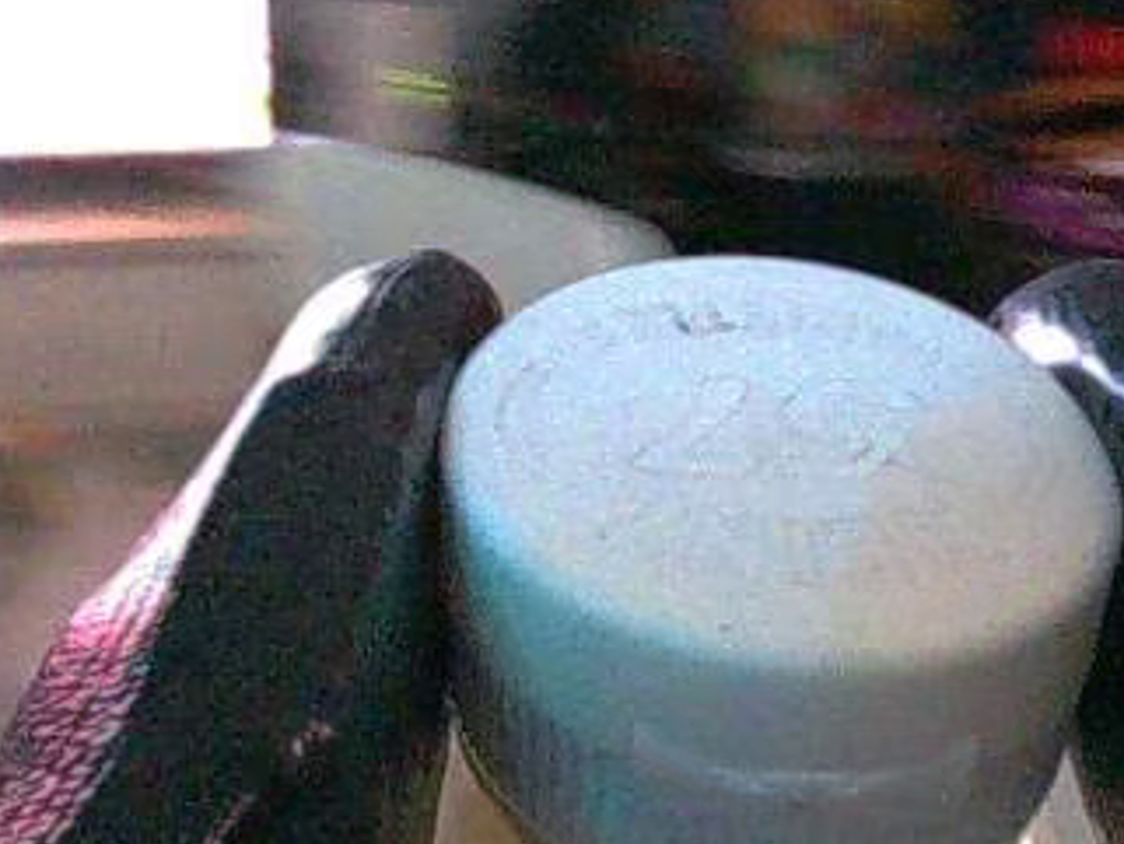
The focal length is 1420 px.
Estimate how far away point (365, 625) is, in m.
0.06
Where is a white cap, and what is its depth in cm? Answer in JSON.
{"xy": [786, 527], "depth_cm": 6.9}
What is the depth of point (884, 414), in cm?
7.7
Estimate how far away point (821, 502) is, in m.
0.07
